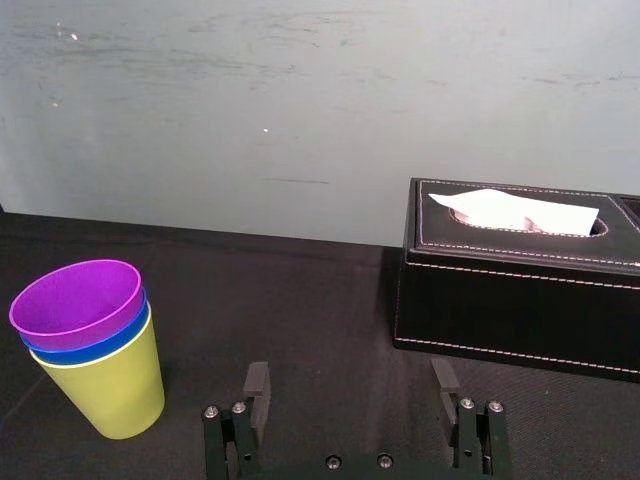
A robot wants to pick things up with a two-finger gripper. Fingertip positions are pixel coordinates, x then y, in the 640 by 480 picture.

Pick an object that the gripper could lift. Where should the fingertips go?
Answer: [[9, 367], [167, 299]]

